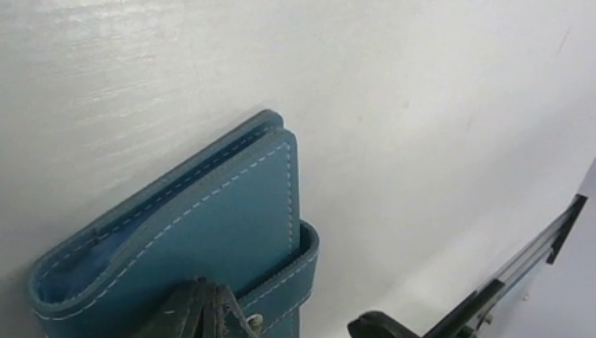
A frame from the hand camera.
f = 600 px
> Estimate the real-world distance between the spot at (404, 281) and the spot at (367, 169). Give it in metres. Round it.
approximately 0.13 m
> The spot at (58, 56) is how far from the camera? Give it in metres. Round it.
approximately 0.10 m
> Distance of the spot at (555, 196) from the lens? Give it in metres. Round it.
approximately 0.57 m
> Along the viewing direction, how far away is the spot at (226, 175)? Give it in metres. Round it.
approximately 0.14 m
